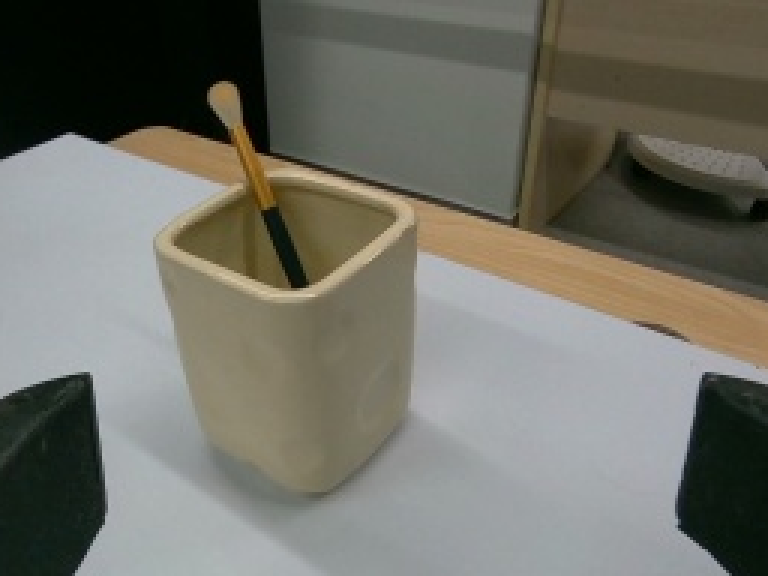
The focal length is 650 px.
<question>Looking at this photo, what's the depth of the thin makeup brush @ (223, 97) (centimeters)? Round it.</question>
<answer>It's 26 cm away.</answer>
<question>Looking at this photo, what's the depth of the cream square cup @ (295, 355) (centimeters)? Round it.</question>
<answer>It's 22 cm away.</answer>
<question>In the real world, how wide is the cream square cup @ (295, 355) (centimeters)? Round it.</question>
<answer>9 cm wide.</answer>
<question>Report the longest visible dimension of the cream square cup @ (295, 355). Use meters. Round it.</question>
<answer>0.13 m, roughly.</answer>
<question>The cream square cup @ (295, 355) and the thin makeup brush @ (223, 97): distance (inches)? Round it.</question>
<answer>Straight line: 5 in.</answer>
